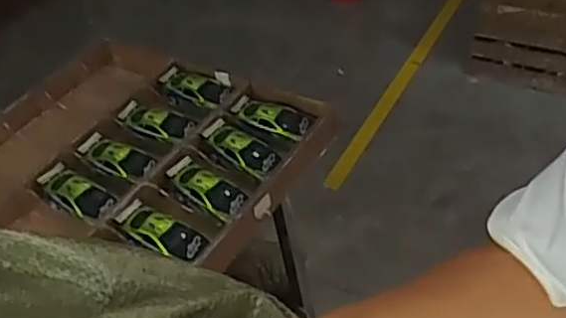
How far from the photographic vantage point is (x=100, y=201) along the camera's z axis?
85.8cm

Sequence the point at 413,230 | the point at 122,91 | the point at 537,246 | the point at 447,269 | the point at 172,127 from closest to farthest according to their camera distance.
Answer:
the point at 537,246, the point at 447,269, the point at 172,127, the point at 122,91, the point at 413,230

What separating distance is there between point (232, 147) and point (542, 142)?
3.387 ft

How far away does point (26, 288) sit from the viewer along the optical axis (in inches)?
13.76

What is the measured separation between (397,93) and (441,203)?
40.4 cm

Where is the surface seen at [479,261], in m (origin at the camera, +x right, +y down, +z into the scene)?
(0.106, 0.055, 0.348)

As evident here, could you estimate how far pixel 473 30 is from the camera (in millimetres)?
1685

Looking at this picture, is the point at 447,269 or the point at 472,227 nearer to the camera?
the point at 447,269

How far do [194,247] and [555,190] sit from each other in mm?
532

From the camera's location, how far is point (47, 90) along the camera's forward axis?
3.359 ft

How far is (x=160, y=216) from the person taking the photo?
2.661ft

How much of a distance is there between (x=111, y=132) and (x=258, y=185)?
0.733 feet

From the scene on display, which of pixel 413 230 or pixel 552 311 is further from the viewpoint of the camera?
pixel 413 230

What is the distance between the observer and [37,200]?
86.0 centimetres

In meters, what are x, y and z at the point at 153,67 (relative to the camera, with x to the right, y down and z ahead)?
(-0.210, -0.150, 1.086)

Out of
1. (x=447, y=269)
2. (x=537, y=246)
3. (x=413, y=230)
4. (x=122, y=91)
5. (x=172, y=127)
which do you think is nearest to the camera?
(x=537, y=246)

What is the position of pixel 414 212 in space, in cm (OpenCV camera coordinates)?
(32.5, 13.2, 160.9)

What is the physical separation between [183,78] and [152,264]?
65.9cm

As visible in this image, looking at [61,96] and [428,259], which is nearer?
[61,96]

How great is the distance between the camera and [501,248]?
35.0 cm

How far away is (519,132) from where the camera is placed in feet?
5.47

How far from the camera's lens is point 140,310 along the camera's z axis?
0.33 meters

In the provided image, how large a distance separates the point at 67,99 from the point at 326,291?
2.020 feet
